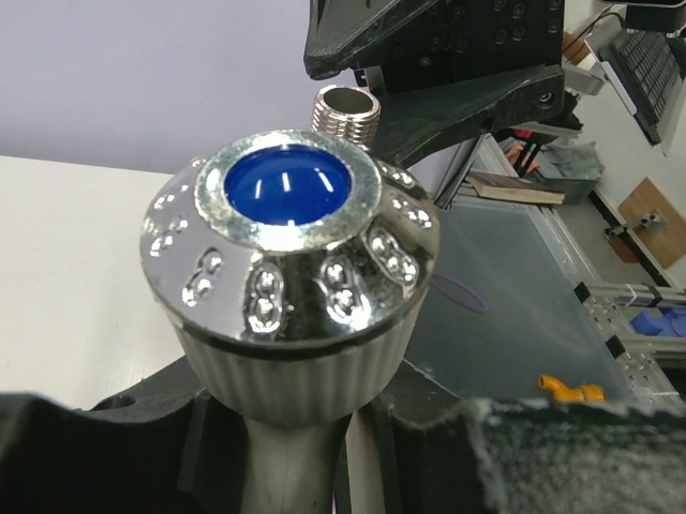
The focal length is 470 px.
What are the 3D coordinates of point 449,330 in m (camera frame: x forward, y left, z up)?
(0.733, -0.165, -0.115)

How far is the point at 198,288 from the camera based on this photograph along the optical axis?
0.208 ft

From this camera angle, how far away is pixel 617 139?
263.8 cm

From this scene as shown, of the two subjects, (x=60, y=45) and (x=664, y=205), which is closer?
(x=60, y=45)

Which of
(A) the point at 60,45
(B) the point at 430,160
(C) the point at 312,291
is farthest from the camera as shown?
(B) the point at 430,160

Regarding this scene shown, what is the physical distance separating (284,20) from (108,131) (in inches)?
14.29

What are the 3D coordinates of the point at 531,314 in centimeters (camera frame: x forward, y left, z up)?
(80.9, -32.1, -9.8)

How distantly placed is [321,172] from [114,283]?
25.52 inches

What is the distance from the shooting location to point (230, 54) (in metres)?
0.739

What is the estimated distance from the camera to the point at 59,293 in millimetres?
601

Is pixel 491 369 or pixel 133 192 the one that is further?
pixel 133 192

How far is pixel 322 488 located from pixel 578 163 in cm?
297.5

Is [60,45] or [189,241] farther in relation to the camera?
[60,45]

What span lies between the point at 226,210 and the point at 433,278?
758mm

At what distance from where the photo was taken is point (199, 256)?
0.065 m

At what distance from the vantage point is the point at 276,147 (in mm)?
76

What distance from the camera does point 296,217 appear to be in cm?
7.0

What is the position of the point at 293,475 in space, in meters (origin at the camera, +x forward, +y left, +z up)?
(0.093, 0.010, -0.045)

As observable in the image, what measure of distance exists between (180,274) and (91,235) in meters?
0.718

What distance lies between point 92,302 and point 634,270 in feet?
8.501

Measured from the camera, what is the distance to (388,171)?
0.077m

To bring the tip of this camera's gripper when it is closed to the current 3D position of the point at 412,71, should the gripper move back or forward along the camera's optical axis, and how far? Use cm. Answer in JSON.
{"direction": "forward", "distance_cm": 8.5}

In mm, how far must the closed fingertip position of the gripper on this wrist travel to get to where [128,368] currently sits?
494

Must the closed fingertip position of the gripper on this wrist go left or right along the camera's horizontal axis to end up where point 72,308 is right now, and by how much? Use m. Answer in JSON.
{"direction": "left", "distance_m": 0.345}

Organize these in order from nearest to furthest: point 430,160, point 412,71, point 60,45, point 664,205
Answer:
point 412,71, point 60,45, point 430,160, point 664,205

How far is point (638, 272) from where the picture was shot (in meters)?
2.443

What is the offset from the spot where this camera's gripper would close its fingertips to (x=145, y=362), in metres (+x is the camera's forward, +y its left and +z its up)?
(0.419, 0.236, -0.114)
